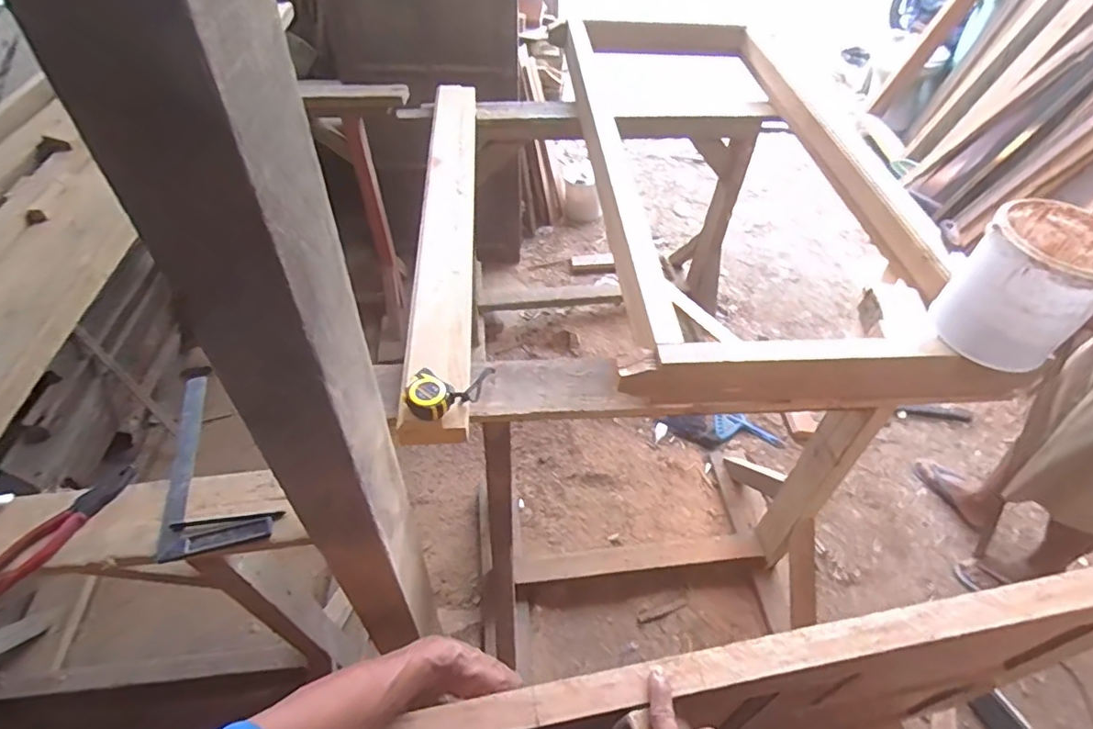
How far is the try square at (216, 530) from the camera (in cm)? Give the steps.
Endpoints: (207, 367), (173, 561)
True span ≈ 26.4 cm
Span in the image = √((207 - 173)² + (561 - 367)²) = 197 px
Focal length ≈ 570 px
Depth = focal length × true span / span in the image = 570 × 26.4 / 197 = 76.4 cm
